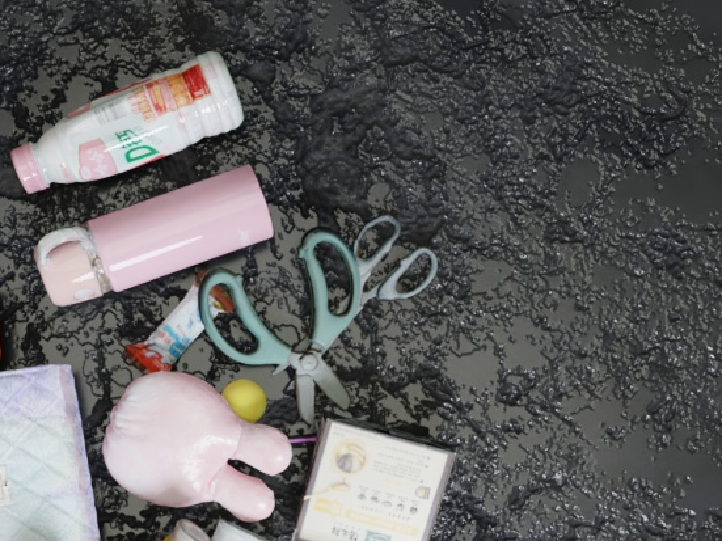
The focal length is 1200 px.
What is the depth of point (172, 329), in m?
1.03
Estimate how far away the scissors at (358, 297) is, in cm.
105.1
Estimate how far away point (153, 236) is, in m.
0.98
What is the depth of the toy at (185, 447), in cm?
102.0
